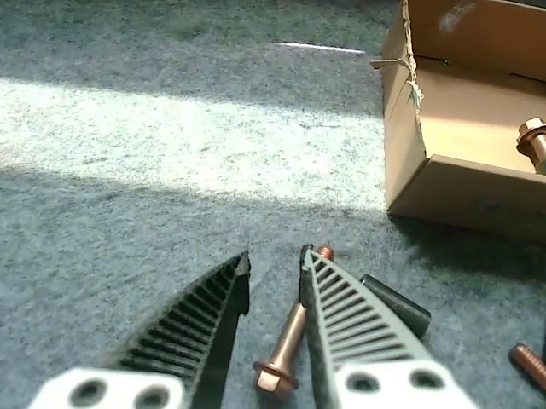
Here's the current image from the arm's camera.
The distance separating point (x=485, y=34) and the loose bolt near (x=285, y=346) is roughly 10.2 inches.
Seen from the camera, the loose bolt near (x=285, y=346) lies at a depth of 6.5 inches.
Point (x=130, y=88) appears at a camera distance of 9.9 inches.
The camera is separated from point (x=318, y=64) by 11.2 inches.
